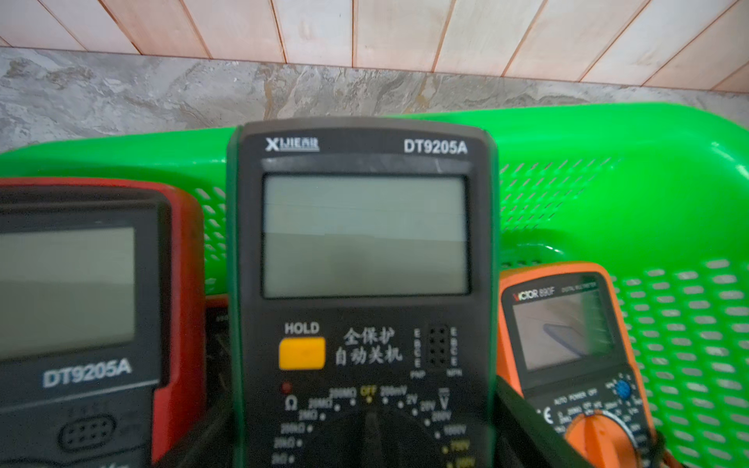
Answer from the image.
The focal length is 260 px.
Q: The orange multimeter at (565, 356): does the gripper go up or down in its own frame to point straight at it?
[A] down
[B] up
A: [A] down
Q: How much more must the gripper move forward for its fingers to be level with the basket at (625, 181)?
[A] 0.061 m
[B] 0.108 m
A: [A] 0.061 m
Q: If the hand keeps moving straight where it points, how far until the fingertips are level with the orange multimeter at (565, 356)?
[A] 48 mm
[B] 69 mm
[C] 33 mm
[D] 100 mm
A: [C] 33 mm
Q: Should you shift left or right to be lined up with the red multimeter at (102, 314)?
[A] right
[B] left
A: [B] left
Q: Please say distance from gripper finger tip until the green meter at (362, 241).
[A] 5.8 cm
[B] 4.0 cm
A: [A] 5.8 cm
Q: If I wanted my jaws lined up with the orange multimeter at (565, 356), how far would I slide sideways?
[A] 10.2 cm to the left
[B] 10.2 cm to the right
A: [B] 10.2 cm to the right
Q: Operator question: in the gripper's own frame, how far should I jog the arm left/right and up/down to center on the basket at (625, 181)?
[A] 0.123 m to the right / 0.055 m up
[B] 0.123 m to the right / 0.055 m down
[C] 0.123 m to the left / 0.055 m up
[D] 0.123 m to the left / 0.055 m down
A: [A] 0.123 m to the right / 0.055 m up
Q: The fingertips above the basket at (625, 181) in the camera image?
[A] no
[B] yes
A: [A] no
